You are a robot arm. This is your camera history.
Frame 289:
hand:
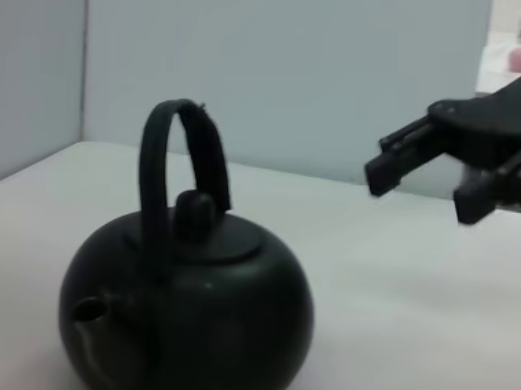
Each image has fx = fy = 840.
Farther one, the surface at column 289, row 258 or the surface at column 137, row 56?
The surface at column 137, row 56.
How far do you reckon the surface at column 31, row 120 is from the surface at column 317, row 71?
28cm.
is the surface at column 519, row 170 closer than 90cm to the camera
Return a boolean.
True
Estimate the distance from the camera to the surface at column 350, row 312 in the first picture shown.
56cm.
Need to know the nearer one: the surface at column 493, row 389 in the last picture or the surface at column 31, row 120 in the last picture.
The surface at column 493, row 389 in the last picture.
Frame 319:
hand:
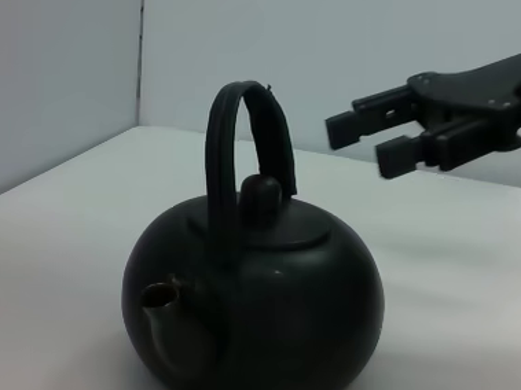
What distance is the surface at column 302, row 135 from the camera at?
85cm.
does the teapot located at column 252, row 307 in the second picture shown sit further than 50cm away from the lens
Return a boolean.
False
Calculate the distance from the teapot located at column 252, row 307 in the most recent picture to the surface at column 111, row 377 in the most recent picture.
10cm.
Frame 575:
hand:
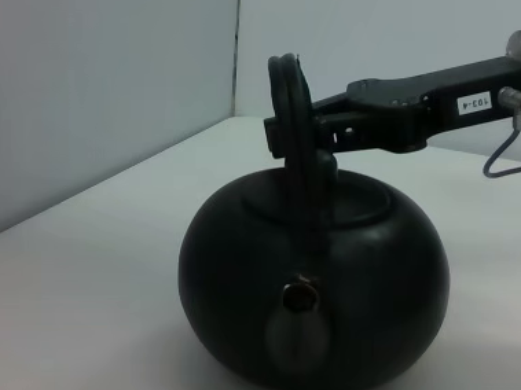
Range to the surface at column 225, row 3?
84cm.
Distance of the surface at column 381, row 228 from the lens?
39cm.
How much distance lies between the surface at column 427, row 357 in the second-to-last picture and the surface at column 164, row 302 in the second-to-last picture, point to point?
20cm.
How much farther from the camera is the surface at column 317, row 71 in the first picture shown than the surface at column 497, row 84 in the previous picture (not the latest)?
38cm.
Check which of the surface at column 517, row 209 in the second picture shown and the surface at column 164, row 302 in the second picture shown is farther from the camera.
The surface at column 517, row 209 in the second picture shown.
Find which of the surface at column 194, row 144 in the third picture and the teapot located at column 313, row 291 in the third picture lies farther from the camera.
The surface at column 194, row 144 in the third picture.
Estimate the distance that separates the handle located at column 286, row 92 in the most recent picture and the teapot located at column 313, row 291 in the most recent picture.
9cm.
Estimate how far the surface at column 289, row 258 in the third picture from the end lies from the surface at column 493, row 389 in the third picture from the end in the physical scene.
15cm.
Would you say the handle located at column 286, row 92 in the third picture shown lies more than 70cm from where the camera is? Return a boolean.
False
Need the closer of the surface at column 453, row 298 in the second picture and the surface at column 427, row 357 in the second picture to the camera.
The surface at column 427, row 357 in the second picture.
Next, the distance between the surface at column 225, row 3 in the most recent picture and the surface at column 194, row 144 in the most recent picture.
15cm.
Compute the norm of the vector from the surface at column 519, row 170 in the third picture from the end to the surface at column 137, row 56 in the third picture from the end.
54cm.
